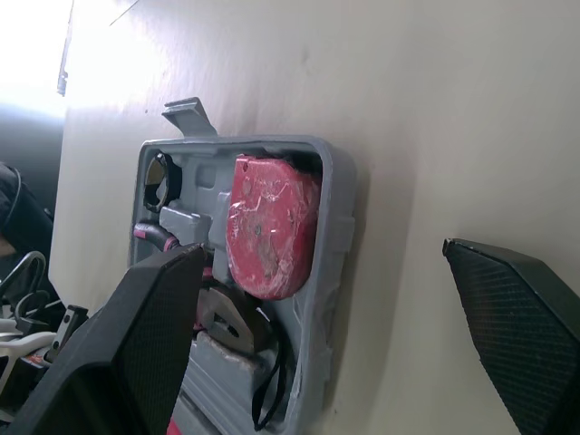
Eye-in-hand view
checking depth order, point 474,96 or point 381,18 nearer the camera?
That would be point 474,96.

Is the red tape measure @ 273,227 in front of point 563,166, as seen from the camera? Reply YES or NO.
NO

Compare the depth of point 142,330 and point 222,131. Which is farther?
The more distant is point 222,131.

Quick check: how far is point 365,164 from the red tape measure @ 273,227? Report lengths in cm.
approx 4.3 cm

